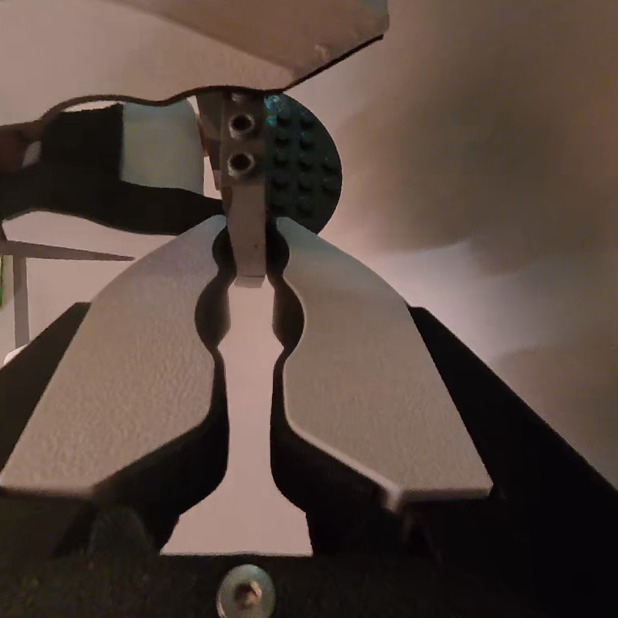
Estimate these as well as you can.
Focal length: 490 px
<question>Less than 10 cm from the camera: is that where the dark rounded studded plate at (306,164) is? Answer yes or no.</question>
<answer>no</answer>
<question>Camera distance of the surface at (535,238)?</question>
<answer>The surface at (535,238) has a depth from the camera of 15.1 cm.</answer>
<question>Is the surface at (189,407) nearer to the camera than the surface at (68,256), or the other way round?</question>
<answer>Of the surface at (68,256) and the surface at (189,407), nearest the camera position is the surface at (189,407).</answer>
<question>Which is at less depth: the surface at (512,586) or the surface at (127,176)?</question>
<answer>Out of the surface at (512,586) and the surface at (127,176), closest to the camera is the surface at (512,586).</answer>
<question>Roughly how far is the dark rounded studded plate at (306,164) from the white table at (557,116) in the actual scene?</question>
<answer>The straight-line distance between the dark rounded studded plate at (306,164) and the white table at (557,116) is 7.4 cm.</answer>
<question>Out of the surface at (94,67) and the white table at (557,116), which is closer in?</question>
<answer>Of the surface at (94,67) and the white table at (557,116), the shallower in depth is the surface at (94,67).</answer>
